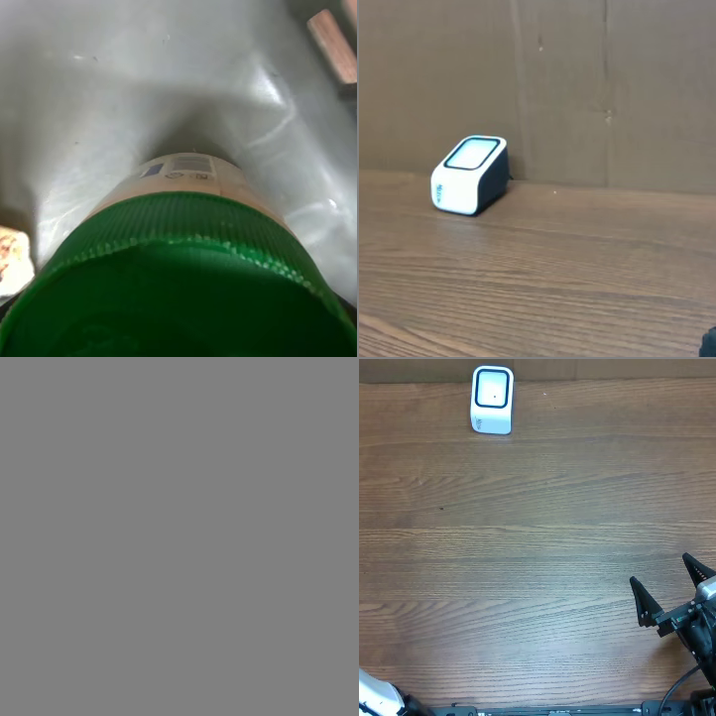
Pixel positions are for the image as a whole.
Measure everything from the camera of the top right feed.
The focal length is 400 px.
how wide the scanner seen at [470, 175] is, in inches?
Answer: 4.9
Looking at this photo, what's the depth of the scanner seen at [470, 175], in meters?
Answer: 0.584
